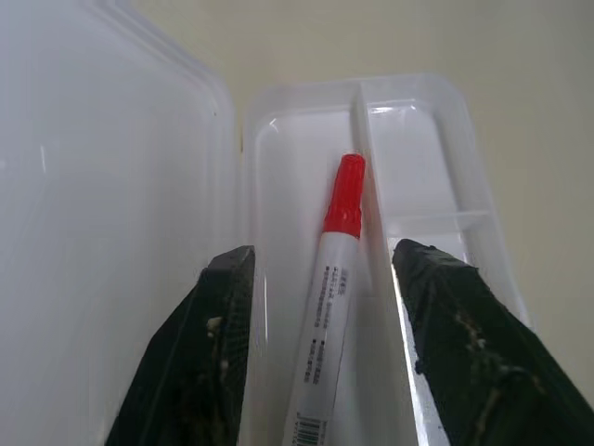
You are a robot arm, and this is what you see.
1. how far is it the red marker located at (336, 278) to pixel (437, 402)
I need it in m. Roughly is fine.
0.06
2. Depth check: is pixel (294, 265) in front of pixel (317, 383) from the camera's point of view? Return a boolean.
false
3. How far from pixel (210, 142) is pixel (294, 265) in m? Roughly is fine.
0.07
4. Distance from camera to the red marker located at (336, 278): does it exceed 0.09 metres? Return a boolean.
true
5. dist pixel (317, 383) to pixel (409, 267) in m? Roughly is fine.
0.06
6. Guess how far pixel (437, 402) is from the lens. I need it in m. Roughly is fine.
0.08
